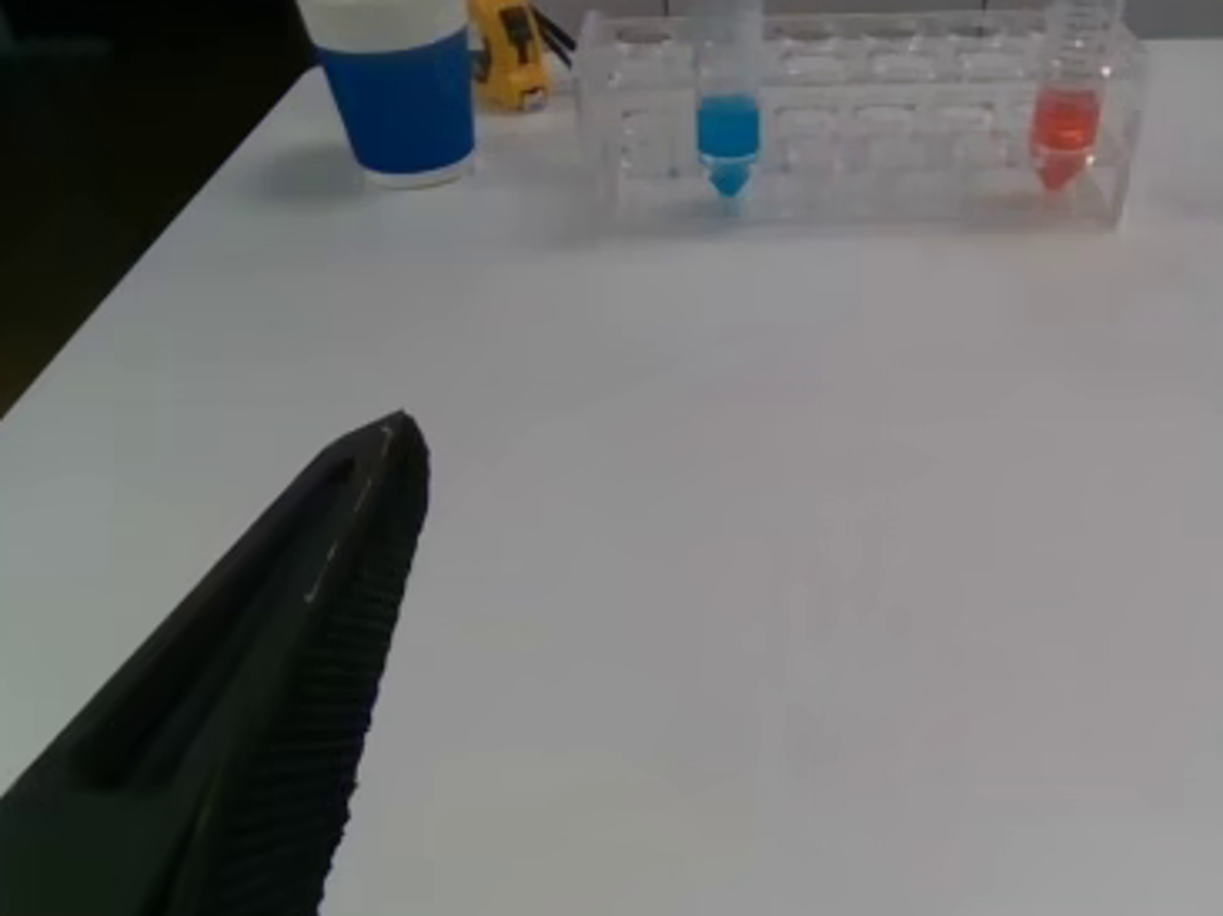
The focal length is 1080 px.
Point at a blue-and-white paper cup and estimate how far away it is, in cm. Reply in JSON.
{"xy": [379, 1], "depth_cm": 45.9}
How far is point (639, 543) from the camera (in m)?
0.330
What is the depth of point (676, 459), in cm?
36.0
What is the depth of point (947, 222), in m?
0.482
